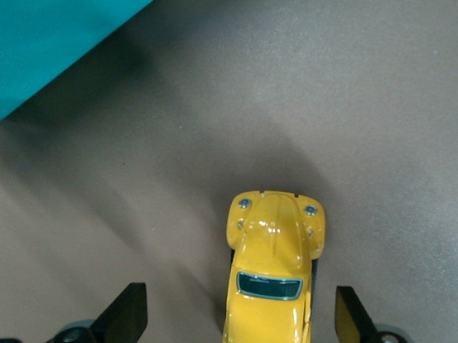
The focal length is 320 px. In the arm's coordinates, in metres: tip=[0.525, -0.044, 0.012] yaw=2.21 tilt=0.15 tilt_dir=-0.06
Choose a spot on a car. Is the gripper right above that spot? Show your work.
Car: pixel (272, 291)
Going straight down, the gripper lands at: (241, 303)
Gap right in the image ≈ 0.017 m
Gap up in the image ≈ 0.015 m
Image right, in the arm's axes = (cos(yaw), sin(yaw)) = (cos(2.21), sin(2.21)) = (-0.597, 0.803)
Image up, in the arm's axes = (-sin(yaw), cos(yaw)) = (-0.803, -0.597)
Move = gap right · image right + gap up · image up = 0.017 · (-0.597, 0.803) + 0.015 · (-0.803, -0.597) = (-0.022, 0.005) m
New position = tip + move = (0.525, -0.044) + (-0.022, 0.005) = (0.503, -0.039) m
Length of the move = √((-0.022)² + 0.005²) = 0.023 m
Lined up (within 0.02 m)? 0.023 ≥ 0.02, so no
